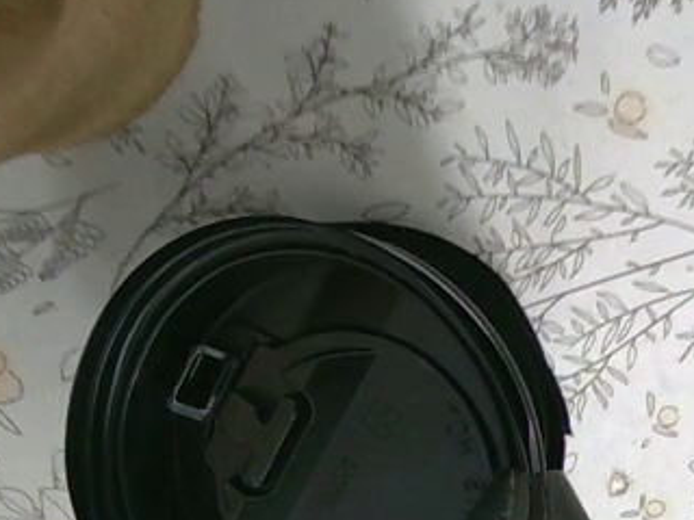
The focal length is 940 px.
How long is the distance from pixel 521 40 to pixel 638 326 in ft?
0.26

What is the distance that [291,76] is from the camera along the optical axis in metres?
0.23

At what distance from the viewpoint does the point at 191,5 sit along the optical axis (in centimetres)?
17.0

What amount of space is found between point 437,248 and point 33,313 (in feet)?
0.33

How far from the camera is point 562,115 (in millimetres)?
224

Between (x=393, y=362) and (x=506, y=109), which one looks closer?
(x=393, y=362)

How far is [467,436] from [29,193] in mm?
121

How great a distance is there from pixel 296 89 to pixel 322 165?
0.02m

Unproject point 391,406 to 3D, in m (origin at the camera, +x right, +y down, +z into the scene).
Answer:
(0.009, 0.030, 0.191)

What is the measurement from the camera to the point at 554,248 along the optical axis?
23.2 cm

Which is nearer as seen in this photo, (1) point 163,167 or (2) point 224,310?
(2) point 224,310

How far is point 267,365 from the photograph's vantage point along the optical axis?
0.20m

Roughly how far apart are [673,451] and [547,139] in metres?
0.09

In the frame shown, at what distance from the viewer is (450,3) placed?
0.723 ft

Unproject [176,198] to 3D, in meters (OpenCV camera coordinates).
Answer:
(-0.039, -0.014, 0.237)

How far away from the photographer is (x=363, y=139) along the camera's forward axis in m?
0.23

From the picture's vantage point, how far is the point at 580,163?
8.91 inches

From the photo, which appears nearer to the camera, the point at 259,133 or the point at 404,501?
the point at 404,501

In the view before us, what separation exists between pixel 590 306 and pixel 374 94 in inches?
2.95

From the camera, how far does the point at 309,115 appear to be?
0.23 metres

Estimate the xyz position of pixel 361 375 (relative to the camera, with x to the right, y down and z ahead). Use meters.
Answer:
(0.003, 0.024, 0.193)
